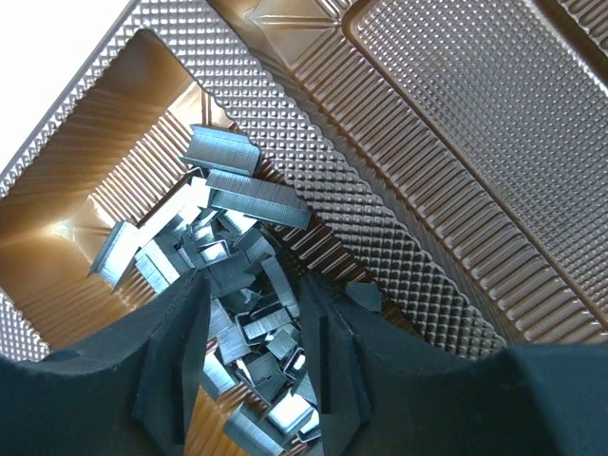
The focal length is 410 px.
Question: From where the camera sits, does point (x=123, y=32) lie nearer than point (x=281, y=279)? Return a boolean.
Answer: True

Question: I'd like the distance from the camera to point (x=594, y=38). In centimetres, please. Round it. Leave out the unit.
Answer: 13

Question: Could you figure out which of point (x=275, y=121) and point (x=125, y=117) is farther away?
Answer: point (x=125, y=117)

